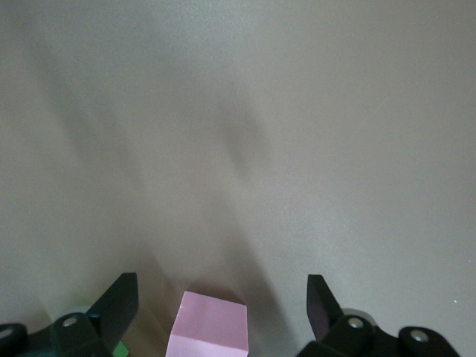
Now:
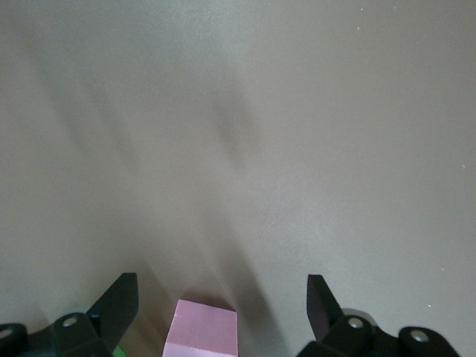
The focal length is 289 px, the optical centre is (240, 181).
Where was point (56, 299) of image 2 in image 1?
[58, 291]
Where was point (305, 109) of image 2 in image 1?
[317, 90]
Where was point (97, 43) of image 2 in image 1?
[100, 22]
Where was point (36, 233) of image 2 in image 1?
[38, 221]
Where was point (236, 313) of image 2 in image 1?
[245, 306]
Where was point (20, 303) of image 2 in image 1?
[21, 295]
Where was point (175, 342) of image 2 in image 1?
[181, 334]
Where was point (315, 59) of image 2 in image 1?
[327, 37]
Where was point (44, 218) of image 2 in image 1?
[46, 206]
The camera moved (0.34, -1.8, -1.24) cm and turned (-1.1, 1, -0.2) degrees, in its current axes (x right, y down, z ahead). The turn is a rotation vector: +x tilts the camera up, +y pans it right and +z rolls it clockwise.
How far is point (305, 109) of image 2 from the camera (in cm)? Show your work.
In image 1: (317, 90)
Lens distortion: small
Corrected for the turn = (317, 90) rotated by (1.1, -1, 0.2) degrees = (312, 85)
Parallax in y = 85 - 109 = -24 px
Pixels from centre = 85 - 181 = -96 px
Depth = (focal length × move down - pixels from centre × move ahead) / parallax = (289 × (-1.8) - (-96) × (-1.24)) / (-24) = (-520.2 - 119.04) / (-24) = -639.24 / (-24) = 26.6 cm
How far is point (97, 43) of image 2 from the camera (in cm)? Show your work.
In image 1: (100, 22)
Lens distortion: small
Corrected for the turn = (100, 22) rotated by (1.1, -1, 0.2) degrees = (93, 13)
Parallax in y = 13 - 43 = -30 px
Pixels from centre = 13 - 181 = -168 px
Depth = (focal length × move down - pixels from centre × move ahead) / parallax = (289 × (-1.8) - (-168) × (-1.24)) / (-30) = (-520.2 - 208.32) / (-30) = -728.52 / (-30) = 24.3 cm
